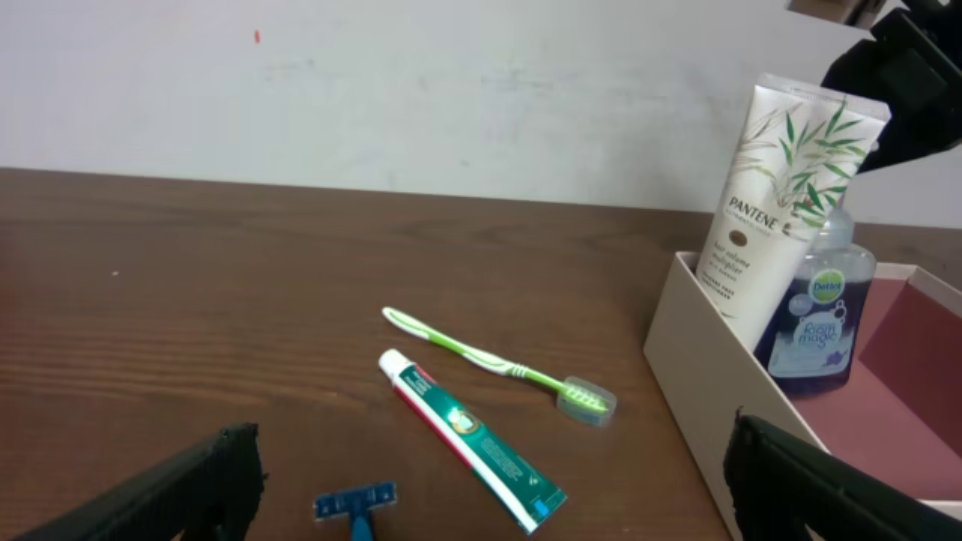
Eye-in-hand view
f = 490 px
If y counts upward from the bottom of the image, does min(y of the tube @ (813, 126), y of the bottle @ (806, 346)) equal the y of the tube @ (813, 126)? no
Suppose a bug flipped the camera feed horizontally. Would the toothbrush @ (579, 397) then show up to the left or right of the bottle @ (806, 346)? right
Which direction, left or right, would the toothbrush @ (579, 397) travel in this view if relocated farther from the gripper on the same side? right
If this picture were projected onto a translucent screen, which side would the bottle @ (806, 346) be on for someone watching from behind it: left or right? left
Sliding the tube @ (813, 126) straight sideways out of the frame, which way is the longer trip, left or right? left
